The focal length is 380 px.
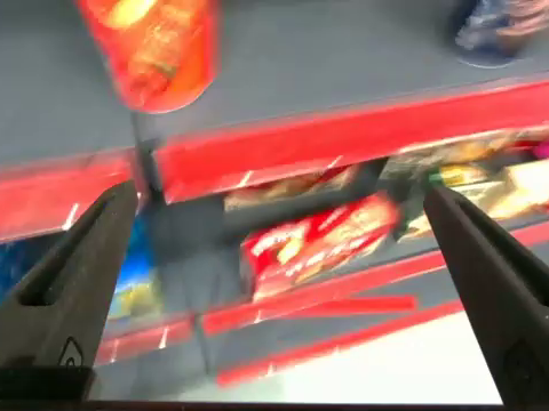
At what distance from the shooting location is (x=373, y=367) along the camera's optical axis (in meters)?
1.131

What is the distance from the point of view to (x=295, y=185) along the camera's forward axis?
71.0 centimetres

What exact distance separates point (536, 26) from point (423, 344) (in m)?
1.065

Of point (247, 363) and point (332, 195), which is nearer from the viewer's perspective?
point (332, 195)

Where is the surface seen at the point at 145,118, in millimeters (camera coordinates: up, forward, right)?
(65, 271, -96)

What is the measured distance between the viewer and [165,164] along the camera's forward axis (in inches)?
10.71

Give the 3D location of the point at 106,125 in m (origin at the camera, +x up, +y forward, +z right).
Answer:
(0.058, 0.263, -0.121)

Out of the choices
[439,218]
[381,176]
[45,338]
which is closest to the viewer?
[45,338]

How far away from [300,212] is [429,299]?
0.580 m

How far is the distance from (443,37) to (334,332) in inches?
32.79

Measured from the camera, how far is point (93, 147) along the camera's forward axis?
25.2 cm

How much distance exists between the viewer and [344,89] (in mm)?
304

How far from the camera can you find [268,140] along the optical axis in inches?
11.15

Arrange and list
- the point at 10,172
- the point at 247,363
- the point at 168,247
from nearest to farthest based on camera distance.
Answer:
the point at 10,172 → the point at 168,247 → the point at 247,363

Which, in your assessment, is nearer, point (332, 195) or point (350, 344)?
point (332, 195)

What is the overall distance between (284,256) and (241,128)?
0.315 m

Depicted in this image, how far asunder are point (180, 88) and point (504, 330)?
248mm

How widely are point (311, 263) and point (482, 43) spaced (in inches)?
14.69

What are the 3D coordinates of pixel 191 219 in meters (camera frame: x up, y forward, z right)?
(-0.027, 0.691, -0.156)

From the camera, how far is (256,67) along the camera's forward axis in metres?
0.309

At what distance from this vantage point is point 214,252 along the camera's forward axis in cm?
66.4

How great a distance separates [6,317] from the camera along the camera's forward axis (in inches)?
2.74

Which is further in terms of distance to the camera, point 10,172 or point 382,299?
point 382,299
